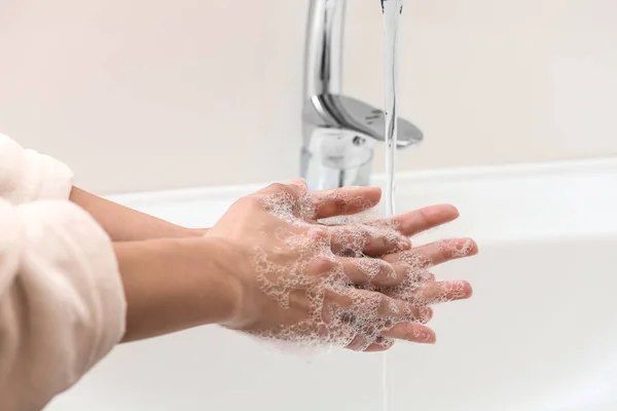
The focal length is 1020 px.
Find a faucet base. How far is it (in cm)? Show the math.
Position in the image: (331, 174)
Edges: (301, 170), (369, 178)
Apparent size = sqrt((369 - 301)**2 + (178 - 170)**2) = 68 px
Actual size ~ 5.2 cm
Distance = focal length * actual size / apparent size = 1020 * 5.2 / 68 = 78.0 cm
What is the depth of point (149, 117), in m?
0.82
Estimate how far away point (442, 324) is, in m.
0.84
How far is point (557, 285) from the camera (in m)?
0.85
